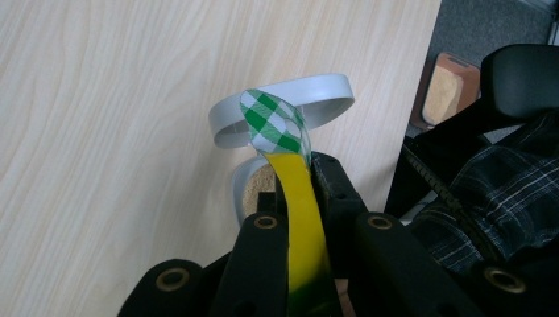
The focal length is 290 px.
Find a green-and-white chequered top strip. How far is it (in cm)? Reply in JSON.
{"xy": [274, 118], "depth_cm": 9.1}
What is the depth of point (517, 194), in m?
0.234
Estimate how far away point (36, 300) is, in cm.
25.9
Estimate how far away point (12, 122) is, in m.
0.263
